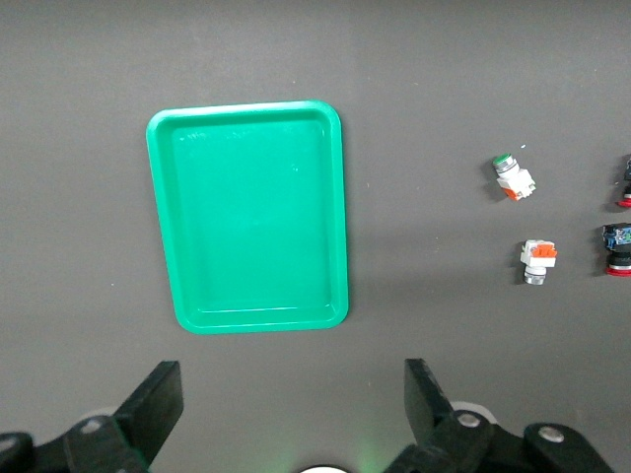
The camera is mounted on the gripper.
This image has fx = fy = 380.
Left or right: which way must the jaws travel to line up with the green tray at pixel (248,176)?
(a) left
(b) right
(a)
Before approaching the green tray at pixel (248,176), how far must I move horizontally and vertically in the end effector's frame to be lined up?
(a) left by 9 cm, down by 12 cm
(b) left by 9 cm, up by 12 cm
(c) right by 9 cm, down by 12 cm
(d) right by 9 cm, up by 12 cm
(b)
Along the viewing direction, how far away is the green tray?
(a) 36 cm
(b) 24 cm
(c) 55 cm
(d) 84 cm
(c)
